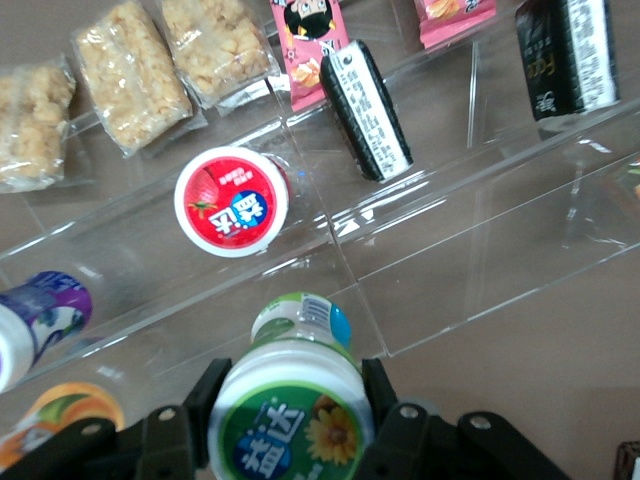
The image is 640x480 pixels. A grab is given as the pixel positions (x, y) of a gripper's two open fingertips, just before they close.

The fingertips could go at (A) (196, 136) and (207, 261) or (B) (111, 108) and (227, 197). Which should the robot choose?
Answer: A

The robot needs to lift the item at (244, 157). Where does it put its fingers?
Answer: [[216, 133], [267, 261]]

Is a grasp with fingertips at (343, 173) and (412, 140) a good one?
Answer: Yes

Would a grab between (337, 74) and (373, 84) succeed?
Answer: No

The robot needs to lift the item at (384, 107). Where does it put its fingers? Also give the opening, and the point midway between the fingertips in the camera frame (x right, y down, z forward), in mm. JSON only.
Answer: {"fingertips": [[324, 141], [401, 101]], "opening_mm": 52, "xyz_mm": [24, -73, 236]}

